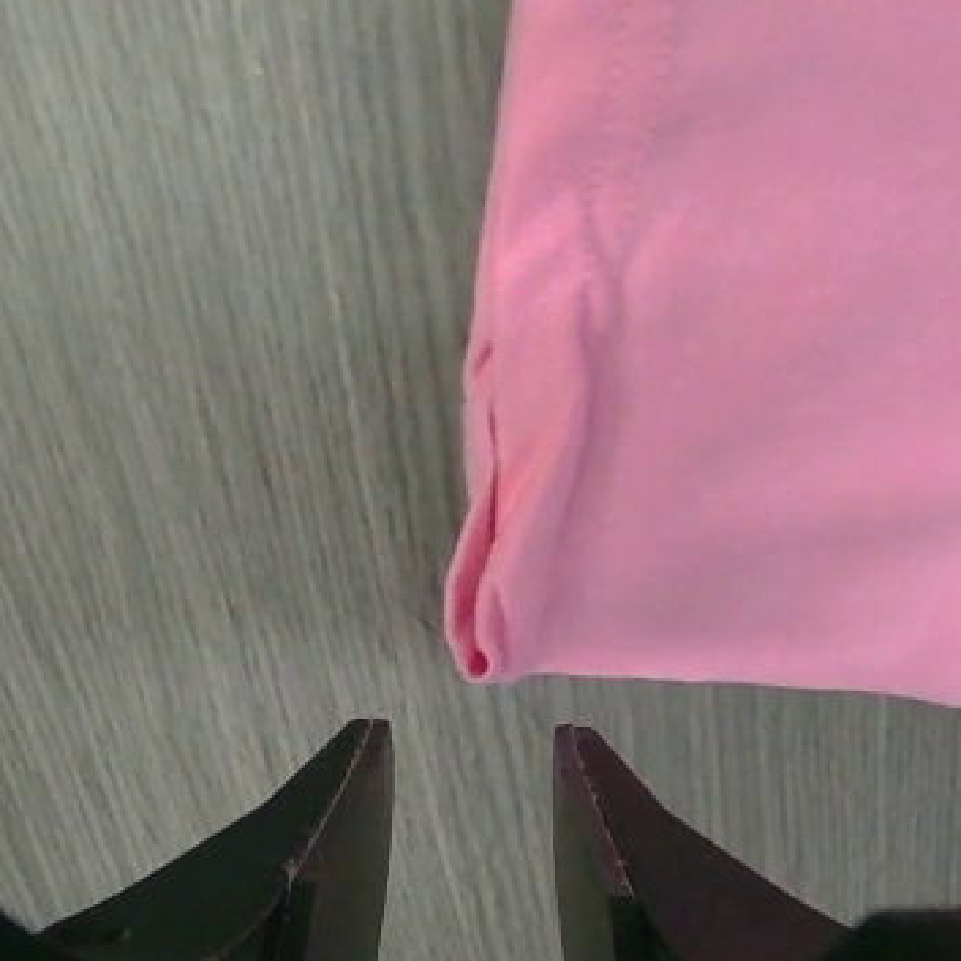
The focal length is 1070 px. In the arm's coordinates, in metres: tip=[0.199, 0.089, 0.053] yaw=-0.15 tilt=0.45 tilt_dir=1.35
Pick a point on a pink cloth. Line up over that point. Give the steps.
Pink cloth: pixel (913, 341)
Going straight down, the gripper lands at: (463, 660)
Gap right in the image: about 0.070 m
Gap up in the image: about 0.050 m
Image right, in the arm's axes = (cos(yaw), sin(yaw)) = (cos(-0.15), sin(-0.15)) = (0.989, -0.149)
Image up, in the arm's axes = (-sin(yaw), cos(yaw)) = (0.149, 0.989)
Move = gap right * image right + gap up * image up = 0.070 * (0.989, -0.149) + 0.050 * (0.149, 0.989) = (0.077, 0.039) m
Goal = tip + move = (0.199, 0.089) + (0.077, 0.039) = (0.276, 0.128) m
Distance to move = sqrt(0.077^2 + 0.039^2) = 0.086 m
Lined up before the move (within 0.02 m)? 0.086 >= 0.02, so no
